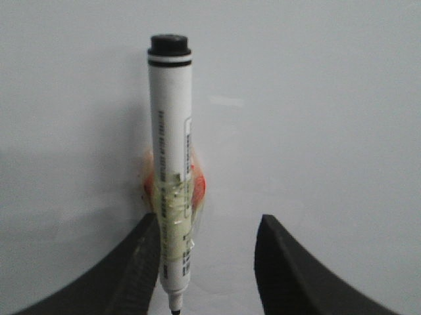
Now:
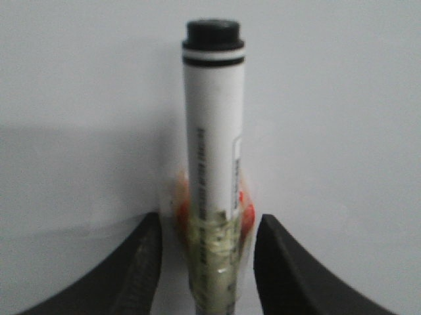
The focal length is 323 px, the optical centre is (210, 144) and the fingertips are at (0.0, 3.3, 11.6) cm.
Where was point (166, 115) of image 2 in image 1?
[134, 105]
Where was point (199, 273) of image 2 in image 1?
[161, 226]
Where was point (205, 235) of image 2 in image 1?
[165, 193]
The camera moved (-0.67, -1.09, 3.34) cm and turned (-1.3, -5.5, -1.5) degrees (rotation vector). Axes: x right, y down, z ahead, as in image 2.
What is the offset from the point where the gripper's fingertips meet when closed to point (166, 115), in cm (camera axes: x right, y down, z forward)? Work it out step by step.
Match in image 1: (134, 105)
Lens distortion: small
Corrected for the turn = (134, 105) rotated by (1.3, 5.5, 1.5) degrees = (167, 97)
Shift in y = 97 − 115 = -18 px
Pixels from centre = 97 − 144 = -47 px
Depth = (focal length × move down − pixels from centre × move ahead) / shift = (323 × (-1.09) − (-47) × 3.34) / (-18) = (-352.07 − (-156.98)) / (-18) = -195.09 / (-18) = 10.8 cm
Right of the camera = (x − centre x) × depth / focal length = (166 − 210) × 10.8 / 323 = -1.5 cm
Down from the camera = (y − centre y) × depth / focal length = (115 − 144) × 10.8 / 323 = -1.0 cm
Offset = (right, down, depth) − fingertips = (-1.5, -1.0, 10.8) − (0.0, 3.3, 11.6) = (-1.5, -4.3, -0.8) cm
Between the fingers? no
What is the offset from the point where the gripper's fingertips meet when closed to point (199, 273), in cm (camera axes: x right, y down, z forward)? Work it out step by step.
Match in image 1: (161, 226)
Lens distortion: small
Corrected for the turn = (161, 226) rotated by (1.3, 5.5, 1.5) degrees = (191, 217)
Shift in y = 217 − 273 = -56 px
Pixels from centre = 217 − 144 = 73 px
Depth = (focal length × move down − pixels from centre × move ahead) / shift = (323 × (-1.09) − 73 × 3.34) / (-56) = (-352.07 − 243.82) / (-56) = -595.89 / (-56) = 10.6 cm
Right of the camera = (x − centre x) × depth / focal length = (199 − 210) × 10.6 / 323 = -0.4 cm
Down from the camera = (y − centre y) × depth / focal length = (273 − 144) × 10.6 / 323 = 4.2 cm
Offset = (right, down, depth) − fingertips = (-0.4, 4.2, 10.6) − (0.0, 3.3, 11.6) = (-0.4, 0.9, -1.0) cm
Between the fingers? yes
